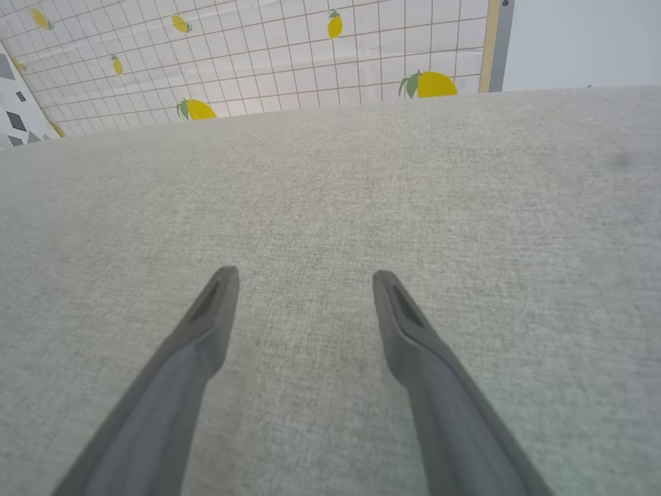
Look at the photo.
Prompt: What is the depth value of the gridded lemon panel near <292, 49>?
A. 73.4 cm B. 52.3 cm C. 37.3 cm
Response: A. 73.4 cm

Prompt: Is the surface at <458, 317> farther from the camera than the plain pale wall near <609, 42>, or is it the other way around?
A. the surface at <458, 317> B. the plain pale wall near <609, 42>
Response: B. the plain pale wall near <609, 42>

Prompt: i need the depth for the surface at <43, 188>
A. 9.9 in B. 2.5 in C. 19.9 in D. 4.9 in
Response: A. 9.9 in

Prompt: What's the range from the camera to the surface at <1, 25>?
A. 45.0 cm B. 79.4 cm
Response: B. 79.4 cm

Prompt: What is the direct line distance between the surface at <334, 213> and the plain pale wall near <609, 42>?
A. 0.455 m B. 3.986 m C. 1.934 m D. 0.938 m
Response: D. 0.938 m

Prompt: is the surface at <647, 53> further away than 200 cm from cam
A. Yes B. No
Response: B. No

